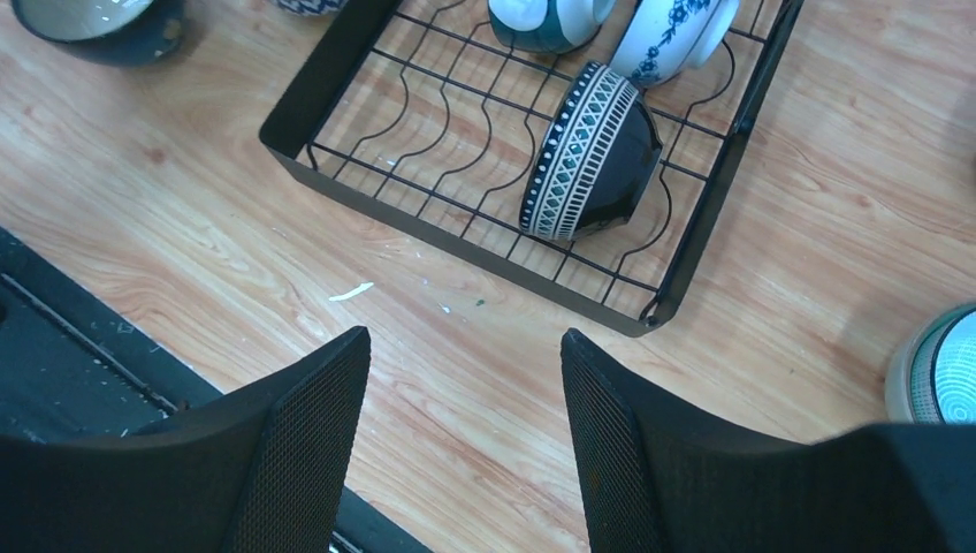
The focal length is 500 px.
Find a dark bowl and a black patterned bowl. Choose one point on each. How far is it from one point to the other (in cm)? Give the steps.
Dark bowl: at (123, 33), depth ≈ 36.5 cm
Black patterned bowl: at (597, 158), depth ≈ 26.3 cm
Gap across the image ≈ 34.9 cm
Depth gap = 36.5 − 26.3 = 10.2 cm
Total distance = √(gap across the image² + depth gap²) = √(34.9² + 10.2²) = 36.4 cm
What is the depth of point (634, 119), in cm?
27.2
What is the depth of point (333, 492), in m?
0.112
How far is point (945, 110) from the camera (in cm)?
37.5
